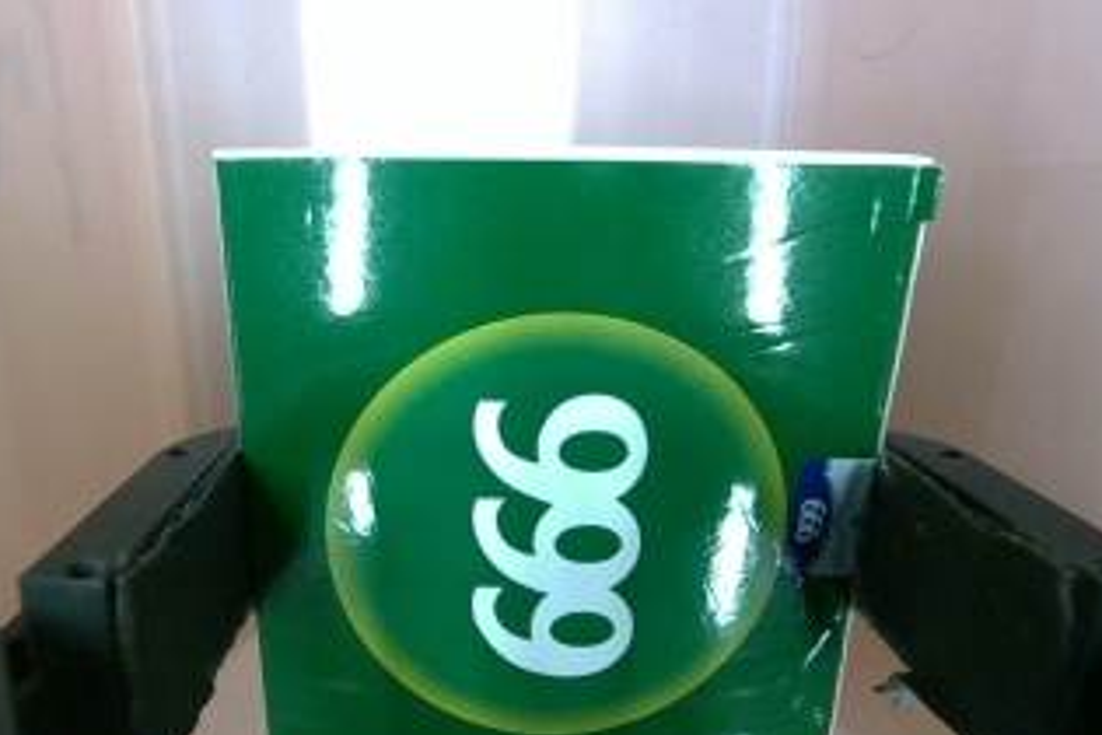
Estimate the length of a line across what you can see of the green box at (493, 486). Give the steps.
Real size ≈ 6.4 cm
Endpoints: (250, 486), (823, 486)
Size in pixels = 823 - 250 = 573 px
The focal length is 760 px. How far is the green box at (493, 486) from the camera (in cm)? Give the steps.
Distance from the camera = focal length × real size / size in pixels = 760 × 6.4 / 573 = 8.5 cm
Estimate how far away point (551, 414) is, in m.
0.082
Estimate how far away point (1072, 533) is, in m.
0.068
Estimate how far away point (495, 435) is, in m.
0.083
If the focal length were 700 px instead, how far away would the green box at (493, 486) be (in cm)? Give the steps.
Distance from the camera = focal length × real size / size in pixels = 700 × 6.4 / 573 = 7.8 cm
